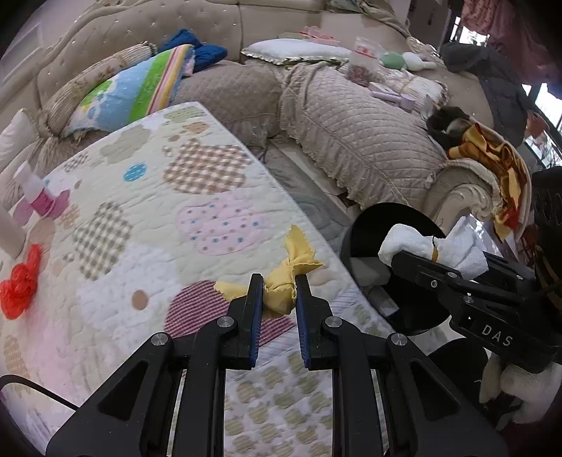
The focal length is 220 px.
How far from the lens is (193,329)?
0.173m

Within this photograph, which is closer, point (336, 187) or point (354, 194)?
point (354, 194)

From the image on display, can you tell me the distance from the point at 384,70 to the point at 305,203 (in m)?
0.853

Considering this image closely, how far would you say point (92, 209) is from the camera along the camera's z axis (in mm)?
231

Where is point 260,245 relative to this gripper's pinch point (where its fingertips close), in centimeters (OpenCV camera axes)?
(-1.8, -1.8, 9.7)

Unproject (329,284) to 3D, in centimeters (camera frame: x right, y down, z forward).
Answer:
(5.1, 5.5, 21.0)

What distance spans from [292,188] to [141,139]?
2.354ft

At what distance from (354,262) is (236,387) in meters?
0.308

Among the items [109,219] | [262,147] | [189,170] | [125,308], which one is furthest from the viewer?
[262,147]

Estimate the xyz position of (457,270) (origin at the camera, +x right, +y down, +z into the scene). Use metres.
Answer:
(0.117, 0.027, 0.104)

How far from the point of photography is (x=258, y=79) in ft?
2.874

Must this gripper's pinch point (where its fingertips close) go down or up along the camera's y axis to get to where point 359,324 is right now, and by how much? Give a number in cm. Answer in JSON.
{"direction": "down", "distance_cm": 5.7}

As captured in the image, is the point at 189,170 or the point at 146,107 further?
the point at 146,107

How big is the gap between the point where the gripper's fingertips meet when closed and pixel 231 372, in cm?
10.0

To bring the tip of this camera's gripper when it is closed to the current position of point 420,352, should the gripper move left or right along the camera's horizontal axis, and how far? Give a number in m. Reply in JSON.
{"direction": "right", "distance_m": 0.052}

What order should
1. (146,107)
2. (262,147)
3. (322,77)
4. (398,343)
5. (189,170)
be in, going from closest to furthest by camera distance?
(398,343) < (189,170) < (146,107) < (322,77) < (262,147)

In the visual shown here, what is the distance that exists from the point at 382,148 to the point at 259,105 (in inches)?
25.06

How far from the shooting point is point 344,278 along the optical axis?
0.219 m

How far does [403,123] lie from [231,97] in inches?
29.24

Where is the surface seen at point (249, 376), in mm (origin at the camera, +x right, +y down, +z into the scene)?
(-24, 126, 155)

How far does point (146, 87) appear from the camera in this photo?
2.044 feet

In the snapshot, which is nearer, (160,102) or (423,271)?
(423,271)

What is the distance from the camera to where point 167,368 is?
57 millimetres

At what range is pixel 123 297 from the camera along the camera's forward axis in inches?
7.00

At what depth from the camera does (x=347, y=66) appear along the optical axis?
87.0 cm

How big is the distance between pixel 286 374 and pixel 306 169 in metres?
0.993

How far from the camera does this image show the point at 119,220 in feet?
0.745
